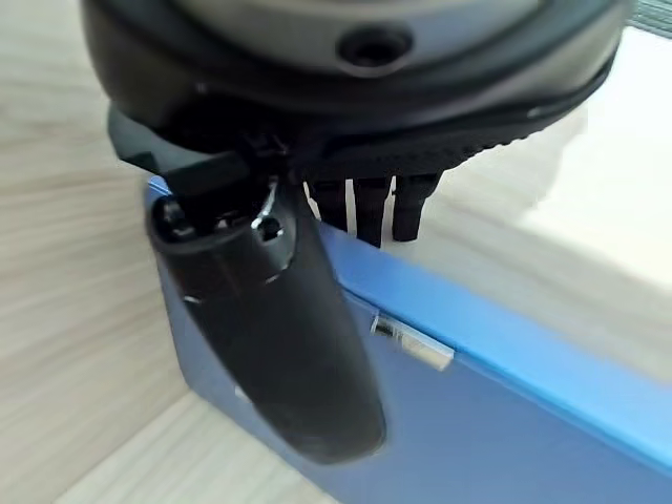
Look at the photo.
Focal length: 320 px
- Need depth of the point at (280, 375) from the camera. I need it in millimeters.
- 69 millimeters
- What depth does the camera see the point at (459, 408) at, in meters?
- 0.12 meters
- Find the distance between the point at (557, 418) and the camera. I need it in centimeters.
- 10 centimeters
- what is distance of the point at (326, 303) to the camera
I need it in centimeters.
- 7 centimeters
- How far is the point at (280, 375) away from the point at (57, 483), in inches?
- 10 inches
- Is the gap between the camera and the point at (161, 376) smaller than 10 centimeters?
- no
